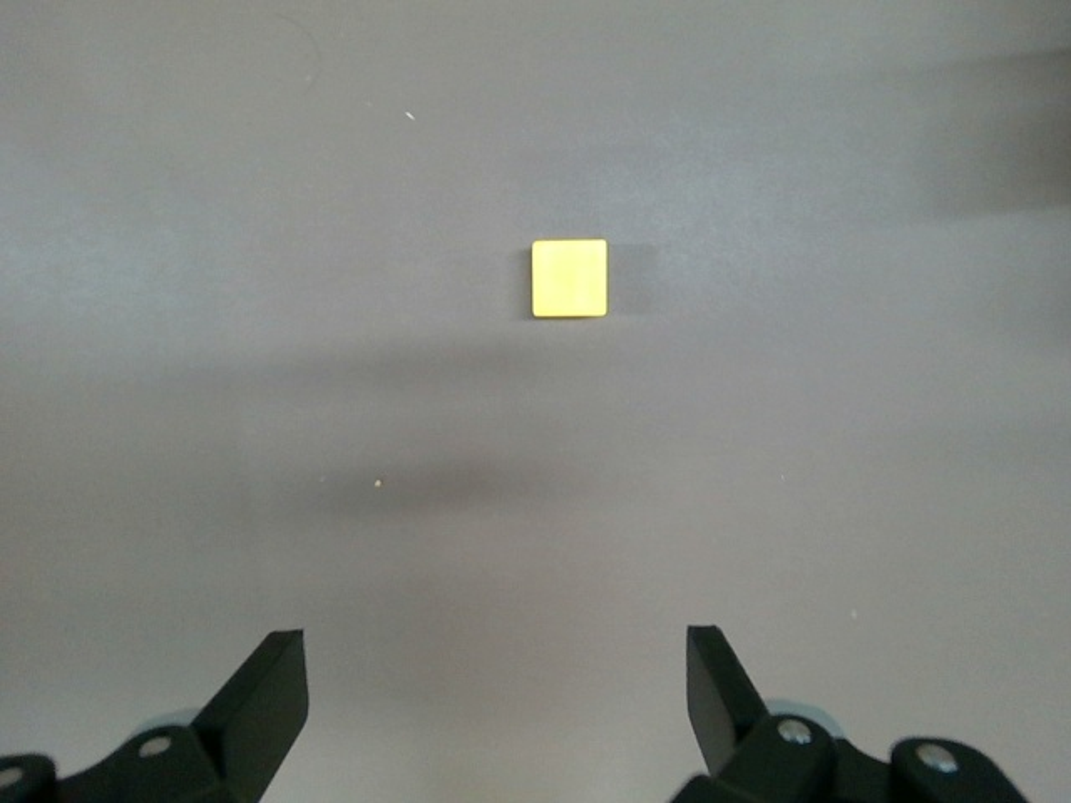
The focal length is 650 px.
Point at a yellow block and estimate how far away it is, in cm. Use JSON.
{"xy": [566, 266], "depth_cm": 43.2}
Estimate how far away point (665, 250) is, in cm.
47.1
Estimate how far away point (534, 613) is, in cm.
52.8
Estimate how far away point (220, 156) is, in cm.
47.5
